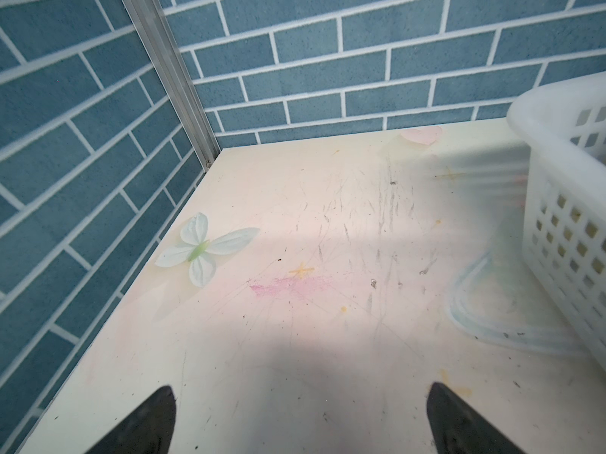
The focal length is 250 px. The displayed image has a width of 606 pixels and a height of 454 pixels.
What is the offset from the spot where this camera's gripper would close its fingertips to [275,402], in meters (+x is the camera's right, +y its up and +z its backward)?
(-0.017, -0.054, -0.074)

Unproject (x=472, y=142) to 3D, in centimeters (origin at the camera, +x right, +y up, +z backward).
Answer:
(21.3, 9.7, -32.9)

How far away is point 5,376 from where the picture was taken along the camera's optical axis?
21.1cm

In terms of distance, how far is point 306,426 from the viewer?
15.3cm

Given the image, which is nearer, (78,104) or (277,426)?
(277,426)

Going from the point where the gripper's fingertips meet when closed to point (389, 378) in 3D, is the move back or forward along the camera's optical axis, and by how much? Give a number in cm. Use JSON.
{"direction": "forward", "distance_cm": 7.3}

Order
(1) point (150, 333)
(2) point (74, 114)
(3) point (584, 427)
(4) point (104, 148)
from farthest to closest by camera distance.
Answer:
(4) point (104, 148)
(2) point (74, 114)
(1) point (150, 333)
(3) point (584, 427)

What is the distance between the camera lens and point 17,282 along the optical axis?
0.224 meters

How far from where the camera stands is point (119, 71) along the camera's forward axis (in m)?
0.332

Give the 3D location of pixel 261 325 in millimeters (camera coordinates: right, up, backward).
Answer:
(-35, -77, -207)

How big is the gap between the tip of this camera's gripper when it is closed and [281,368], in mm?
98

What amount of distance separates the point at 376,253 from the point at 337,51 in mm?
275

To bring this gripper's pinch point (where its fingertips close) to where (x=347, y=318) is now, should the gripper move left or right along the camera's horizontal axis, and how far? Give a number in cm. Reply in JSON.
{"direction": "right", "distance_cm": 3.6}

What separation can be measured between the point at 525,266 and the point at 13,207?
0.436 meters

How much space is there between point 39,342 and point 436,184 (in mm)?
431

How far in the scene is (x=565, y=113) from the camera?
7.03 inches

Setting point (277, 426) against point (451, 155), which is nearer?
point (277, 426)

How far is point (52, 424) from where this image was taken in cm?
17.9

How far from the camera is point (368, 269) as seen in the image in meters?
0.225

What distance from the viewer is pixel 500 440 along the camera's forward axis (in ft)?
0.204

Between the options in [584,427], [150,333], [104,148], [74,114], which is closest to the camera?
[584,427]

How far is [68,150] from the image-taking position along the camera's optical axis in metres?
0.269

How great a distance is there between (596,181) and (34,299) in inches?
16.19

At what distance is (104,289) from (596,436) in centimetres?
42.9

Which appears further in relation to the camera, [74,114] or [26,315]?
[74,114]

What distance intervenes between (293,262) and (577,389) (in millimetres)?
207

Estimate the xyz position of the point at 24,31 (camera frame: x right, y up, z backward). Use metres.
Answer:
(-0.256, 0.168, -0.245)
